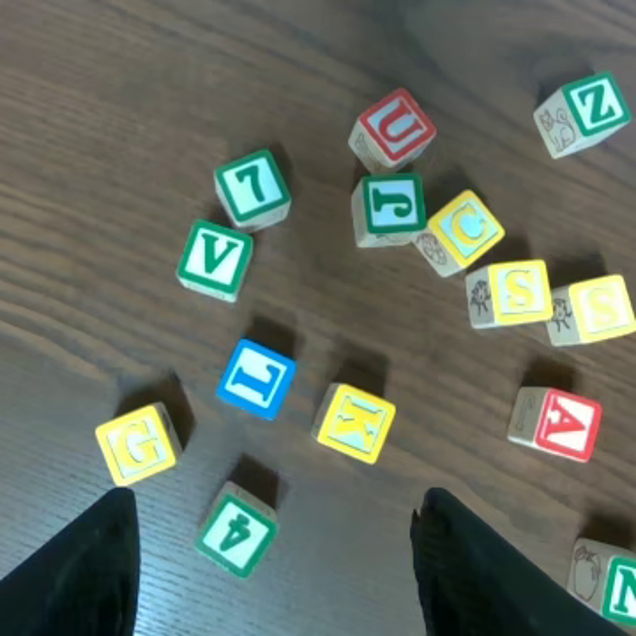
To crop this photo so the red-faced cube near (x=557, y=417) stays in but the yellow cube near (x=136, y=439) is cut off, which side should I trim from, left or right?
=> Left
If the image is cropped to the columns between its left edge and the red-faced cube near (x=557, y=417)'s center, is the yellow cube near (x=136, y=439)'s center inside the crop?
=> Yes
